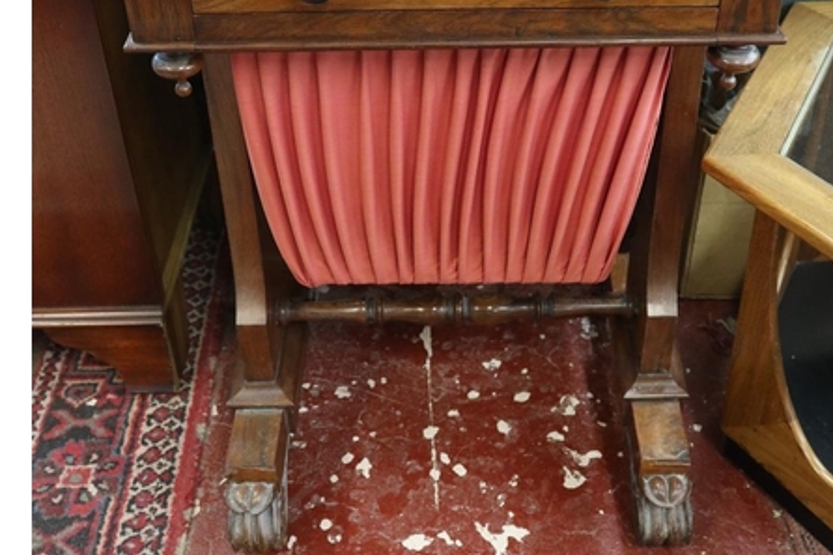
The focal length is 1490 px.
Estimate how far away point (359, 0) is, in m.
1.122
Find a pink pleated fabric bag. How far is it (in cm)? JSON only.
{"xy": [449, 159], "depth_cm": 127.0}
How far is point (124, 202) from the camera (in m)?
1.410
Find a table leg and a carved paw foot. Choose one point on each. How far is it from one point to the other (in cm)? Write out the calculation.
Table leg: at (662, 316), depth ≈ 137.2 cm
Carved paw foot: at (256, 516), depth ≈ 135.1 cm
Gap across the image ≈ 41.0 cm
Depth gap = 137.2 − 135.1 = 2.1 cm
Total distance = √(gap across the image² + depth gap²) = √(41.0² + 2.1²) = 41.1 cm
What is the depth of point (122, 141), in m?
1.376
